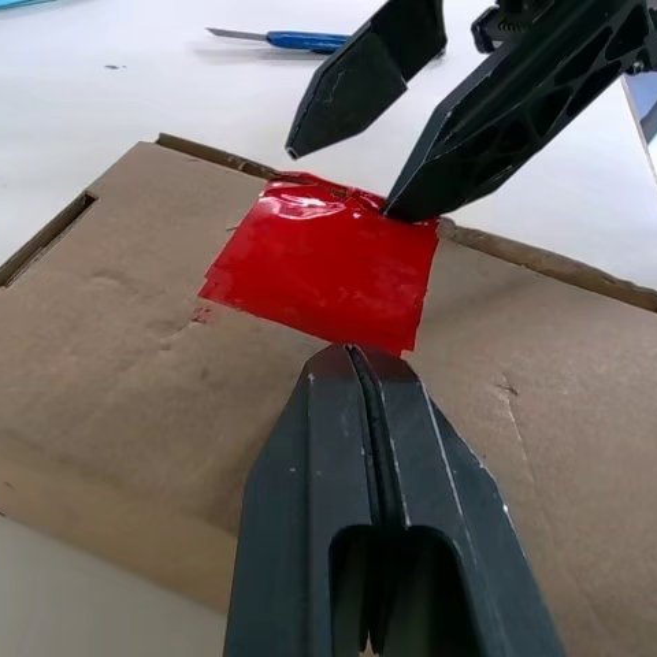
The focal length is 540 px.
Prompt: Judging by the image, how wide do you think the red tape is?
Response: That'd be about 4.6 cm.

Prompt: When you look at this picture and think about how far things are from the camera, which would you say is nearer, the box or the red tape?
Response: The box is closest.

